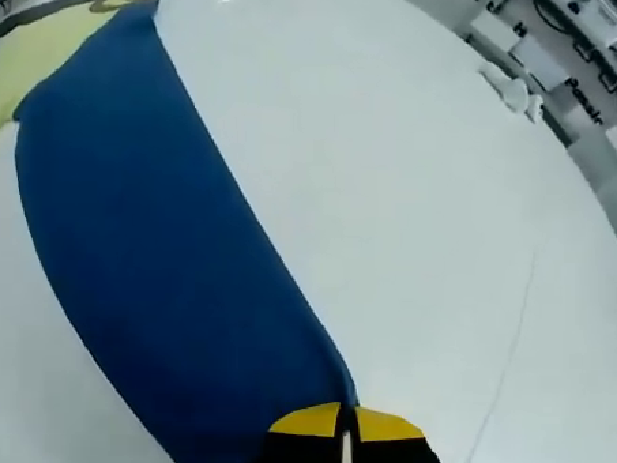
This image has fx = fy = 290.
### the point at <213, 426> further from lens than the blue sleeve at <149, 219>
no

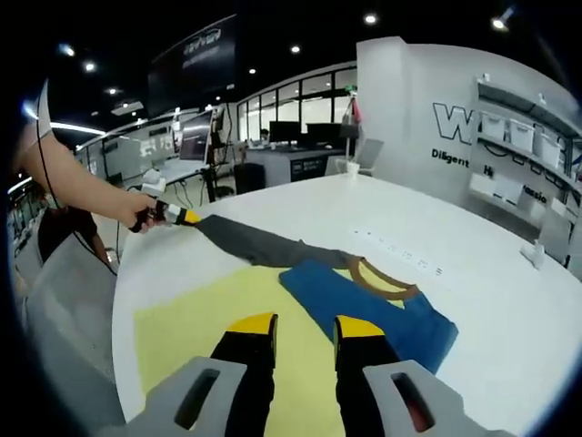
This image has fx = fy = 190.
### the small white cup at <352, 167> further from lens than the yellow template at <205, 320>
yes

